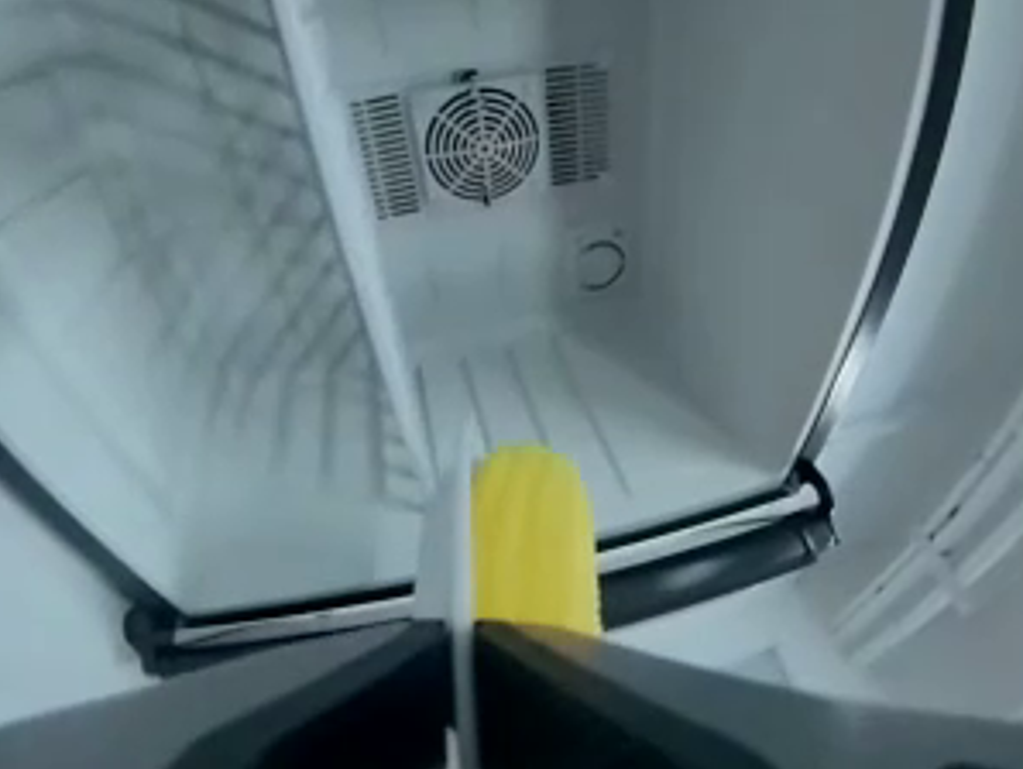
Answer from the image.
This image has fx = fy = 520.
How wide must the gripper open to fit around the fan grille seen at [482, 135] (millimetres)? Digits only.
77
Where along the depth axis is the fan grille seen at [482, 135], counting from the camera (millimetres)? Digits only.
337
